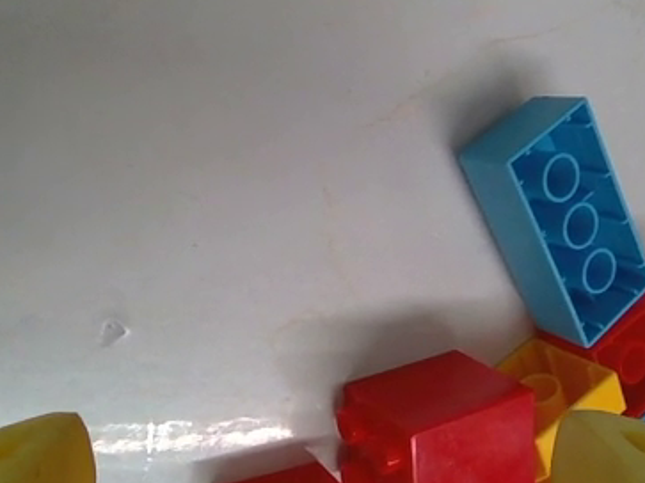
Prompt: If the gripper moves right in the camera's view, relative to the blue lego seen at (541, 171) is it heading away from it or toward it?
Response: toward it

Prompt: Does dragging the blue lego seen at (541, 171) leftward take it away from the middle of the image?
Response: no

